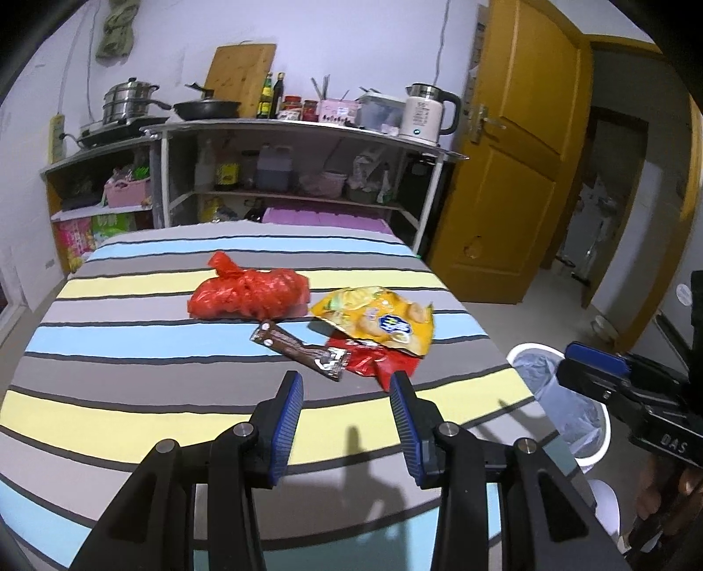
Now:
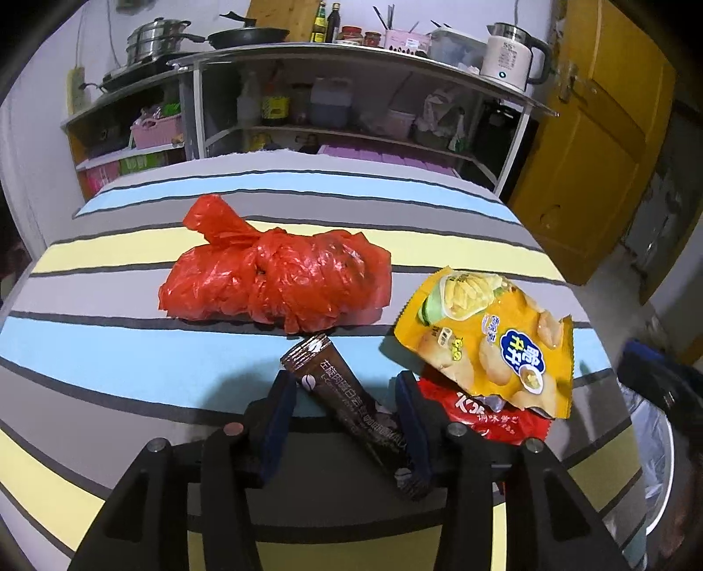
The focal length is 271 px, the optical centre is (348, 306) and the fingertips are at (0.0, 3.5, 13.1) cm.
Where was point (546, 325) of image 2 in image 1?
[415, 311]
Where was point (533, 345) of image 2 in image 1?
[403, 321]
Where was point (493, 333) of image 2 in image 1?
[372, 315]
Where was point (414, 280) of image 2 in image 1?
[326, 294]
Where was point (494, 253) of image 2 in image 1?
[386, 276]
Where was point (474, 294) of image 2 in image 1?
[359, 296]
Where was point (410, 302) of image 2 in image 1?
[321, 301]
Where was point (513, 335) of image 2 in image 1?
[388, 317]
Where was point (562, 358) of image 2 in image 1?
[426, 327]
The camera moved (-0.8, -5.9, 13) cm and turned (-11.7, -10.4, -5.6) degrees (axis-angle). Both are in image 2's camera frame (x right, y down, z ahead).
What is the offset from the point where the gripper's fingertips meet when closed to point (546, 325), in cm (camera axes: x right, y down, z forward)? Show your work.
In image 1: (415, 311)
Lens distortion: too large to triangulate
Estimated depth ~ 15.3 cm
Right of the camera ~ 14.0 cm
Down from the camera ~ 1.3 cm
From the fingertips = (right, down, depth) - fingertips = (14.0, 1.3, 15.3) - (0.0, 3.5, 13.1) = (14.0, -2.2, 2.2) cm
Between the fingers? no
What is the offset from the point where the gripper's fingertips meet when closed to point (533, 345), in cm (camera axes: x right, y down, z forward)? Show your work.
In image 1: (403, 321)
Lens distortion: too large to triangulate
Estimated depth ~ 14.7 cm
Right of the camera ~ 12.2 cm
Down from the camera ~ 2.5 cm
From the fingertips = (right, down, depth) - fingertips = (12.2, 2.5, 14.7) - (0.0, 3.5, 13.1) = (12.2, -1.0, 1.6) cm
Between the fingers? no
